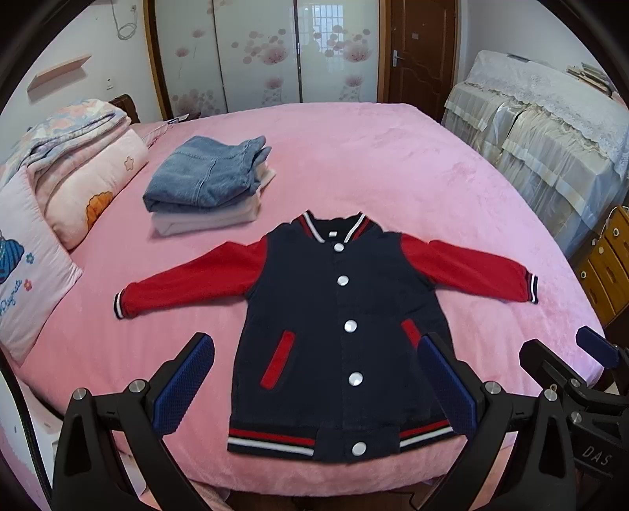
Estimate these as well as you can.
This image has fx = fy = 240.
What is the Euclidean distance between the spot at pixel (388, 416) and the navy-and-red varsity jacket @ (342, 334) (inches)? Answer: 5 inches
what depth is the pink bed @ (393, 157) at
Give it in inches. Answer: 27 inches
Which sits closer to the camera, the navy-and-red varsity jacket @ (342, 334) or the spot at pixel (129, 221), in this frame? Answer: the navy-and-red varsity jacket @ (342, 334)
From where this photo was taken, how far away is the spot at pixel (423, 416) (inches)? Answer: 9 inches
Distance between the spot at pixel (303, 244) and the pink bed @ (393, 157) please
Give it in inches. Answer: 19 inches
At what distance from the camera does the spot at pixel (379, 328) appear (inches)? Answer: 13 inches
